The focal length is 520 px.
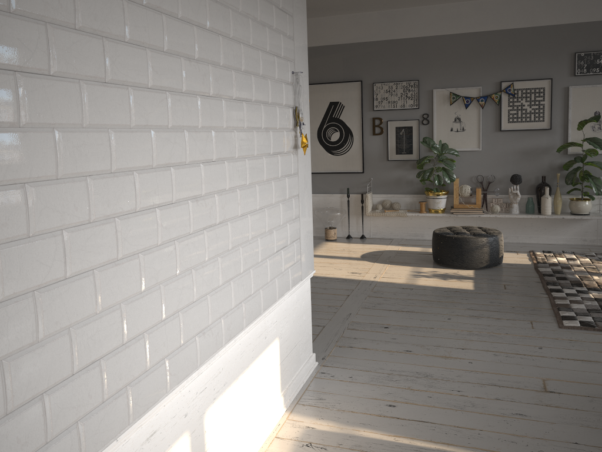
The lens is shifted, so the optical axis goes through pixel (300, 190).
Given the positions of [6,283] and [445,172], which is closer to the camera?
[6,283]

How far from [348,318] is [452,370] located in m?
1.07

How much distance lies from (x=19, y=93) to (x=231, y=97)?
40.6 inches

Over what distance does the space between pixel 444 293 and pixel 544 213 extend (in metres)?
2.35

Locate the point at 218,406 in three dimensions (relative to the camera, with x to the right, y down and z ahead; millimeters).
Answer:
(-321, 846, 2033)

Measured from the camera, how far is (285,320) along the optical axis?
8.97 ft

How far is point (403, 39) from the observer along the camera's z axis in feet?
22.0

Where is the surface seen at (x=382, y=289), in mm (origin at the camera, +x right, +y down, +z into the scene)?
(740, 898, 4730)

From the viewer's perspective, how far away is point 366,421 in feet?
8.38

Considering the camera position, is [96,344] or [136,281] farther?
[136,281]

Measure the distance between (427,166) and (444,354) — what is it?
382cm

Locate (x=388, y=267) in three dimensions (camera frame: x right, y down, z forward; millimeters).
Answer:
(923, 814, 5497)

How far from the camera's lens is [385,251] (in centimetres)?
627

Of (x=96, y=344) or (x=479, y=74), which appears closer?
(x=96, y=344)

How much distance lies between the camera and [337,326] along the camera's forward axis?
12.5 ft

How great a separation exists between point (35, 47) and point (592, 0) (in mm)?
6529

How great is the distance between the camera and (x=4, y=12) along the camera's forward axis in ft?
3.56

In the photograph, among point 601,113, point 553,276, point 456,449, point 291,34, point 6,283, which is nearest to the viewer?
point 6,283

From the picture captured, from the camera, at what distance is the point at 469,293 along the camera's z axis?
4.53 meters

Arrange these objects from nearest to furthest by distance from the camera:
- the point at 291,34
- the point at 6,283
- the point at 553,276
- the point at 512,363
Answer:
the point at 6,283 < the point at 291,34 < the point at 512,363 < the point at 553,276

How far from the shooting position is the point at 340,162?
23.4ft

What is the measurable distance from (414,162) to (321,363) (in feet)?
13.6

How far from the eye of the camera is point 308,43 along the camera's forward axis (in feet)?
23.4
